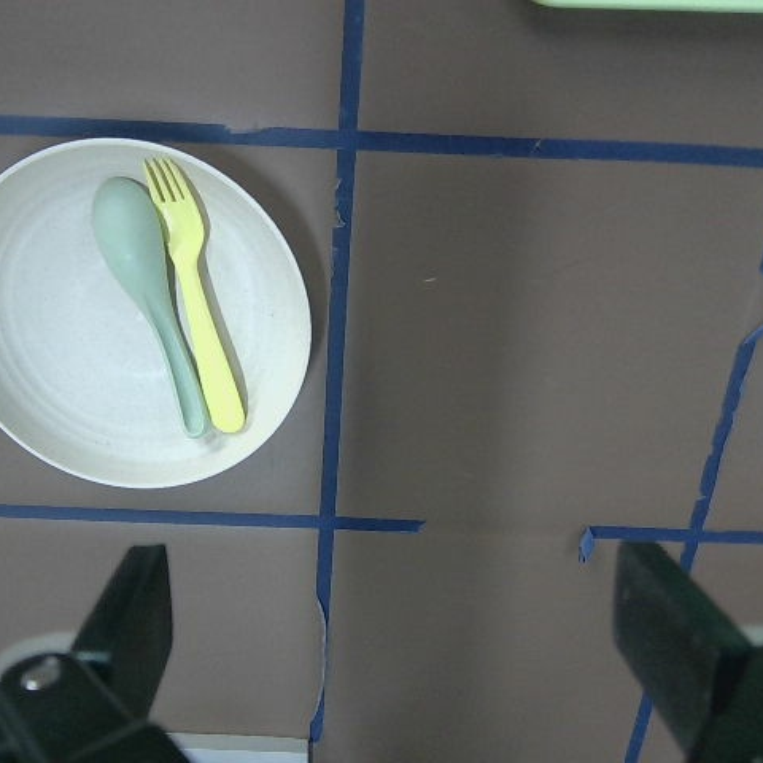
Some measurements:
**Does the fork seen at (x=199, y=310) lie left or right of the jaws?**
Left

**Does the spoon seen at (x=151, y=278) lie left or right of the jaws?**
Left

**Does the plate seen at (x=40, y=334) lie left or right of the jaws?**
Left

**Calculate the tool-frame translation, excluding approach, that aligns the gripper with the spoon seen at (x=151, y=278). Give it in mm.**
117 millimetres to the left, then 41 millimetres up

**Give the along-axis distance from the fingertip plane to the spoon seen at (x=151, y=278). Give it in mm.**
About 253 millimetres

